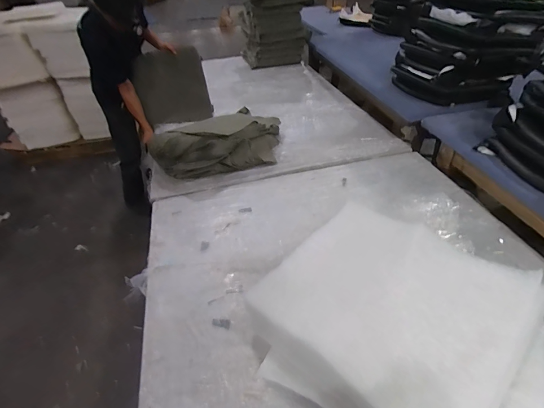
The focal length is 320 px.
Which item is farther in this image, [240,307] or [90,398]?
[90,398]

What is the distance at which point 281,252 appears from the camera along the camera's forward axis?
1.040 m

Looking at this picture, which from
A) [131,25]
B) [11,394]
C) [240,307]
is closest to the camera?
[240,307]

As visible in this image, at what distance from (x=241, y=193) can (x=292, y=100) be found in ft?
3.203

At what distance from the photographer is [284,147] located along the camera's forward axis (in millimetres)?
1543

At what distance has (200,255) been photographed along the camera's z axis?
1.059m

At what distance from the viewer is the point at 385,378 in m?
0.625

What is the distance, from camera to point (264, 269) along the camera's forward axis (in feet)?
3.281

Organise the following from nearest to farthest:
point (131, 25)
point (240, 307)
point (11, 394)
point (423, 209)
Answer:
1. point (240, 307)
2. point (423, 209)
3. point (11, 394)
4. point (131, 25)

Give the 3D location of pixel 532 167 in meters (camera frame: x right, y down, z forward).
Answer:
(0.860, -0.120, 1.059)

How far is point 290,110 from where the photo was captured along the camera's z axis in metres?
1.914

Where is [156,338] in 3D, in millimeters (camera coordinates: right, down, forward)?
(-303, 355, 841)

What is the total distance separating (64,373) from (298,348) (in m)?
1.205

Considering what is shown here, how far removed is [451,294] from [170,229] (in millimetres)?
891

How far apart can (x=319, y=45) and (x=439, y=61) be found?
128.0cm

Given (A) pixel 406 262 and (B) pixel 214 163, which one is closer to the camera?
(A) pixel 406 262

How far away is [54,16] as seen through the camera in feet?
7.096

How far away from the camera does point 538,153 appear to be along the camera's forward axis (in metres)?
1.045

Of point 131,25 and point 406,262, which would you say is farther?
point 131,25

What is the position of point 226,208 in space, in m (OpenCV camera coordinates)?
(-0.176, 0.016, 1.239)

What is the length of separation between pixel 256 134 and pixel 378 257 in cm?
85.8

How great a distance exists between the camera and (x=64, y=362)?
53.21 inches

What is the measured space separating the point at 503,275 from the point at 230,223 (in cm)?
82.2
